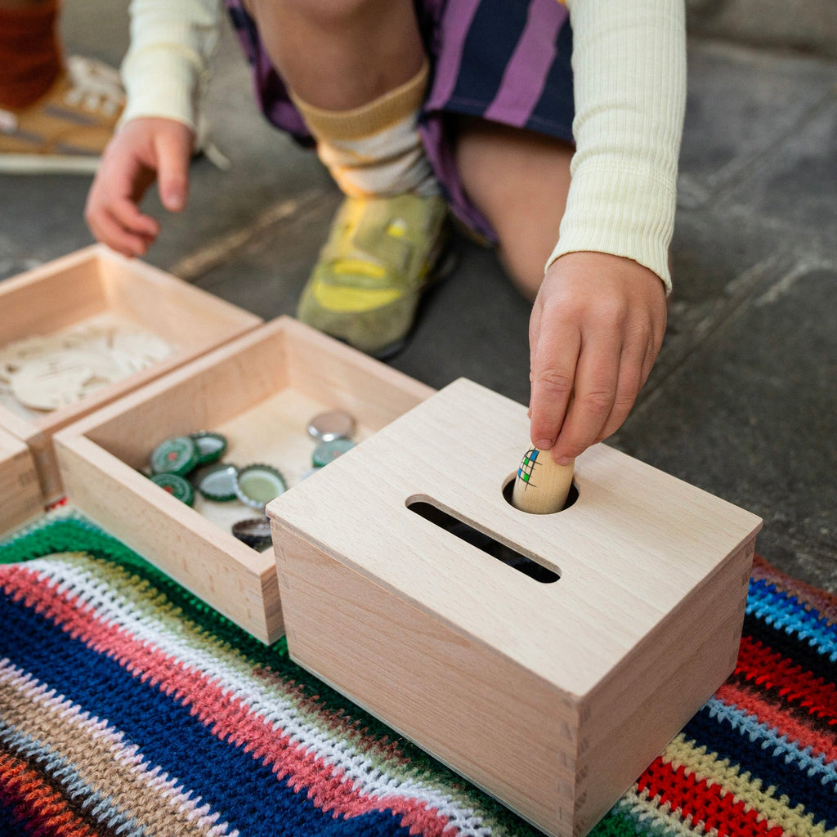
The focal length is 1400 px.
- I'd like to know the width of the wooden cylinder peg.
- About 28 mm.
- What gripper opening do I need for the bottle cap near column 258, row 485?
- About 31 mm.
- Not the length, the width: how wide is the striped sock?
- About 85 mm.
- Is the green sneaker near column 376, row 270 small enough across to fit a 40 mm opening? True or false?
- False.
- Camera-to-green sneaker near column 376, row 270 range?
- About 1035 mm.
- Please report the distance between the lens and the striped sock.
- About 1017 mm.
